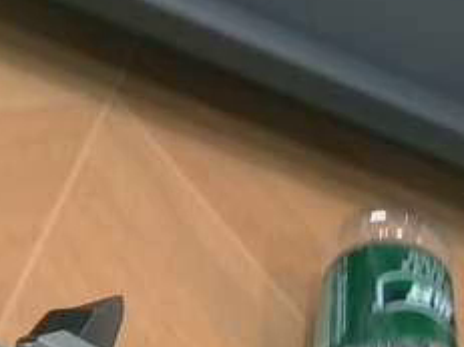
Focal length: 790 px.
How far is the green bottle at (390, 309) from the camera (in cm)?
32.5
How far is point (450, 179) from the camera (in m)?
0.525
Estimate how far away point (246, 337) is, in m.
0.343
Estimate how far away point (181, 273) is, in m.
0.360
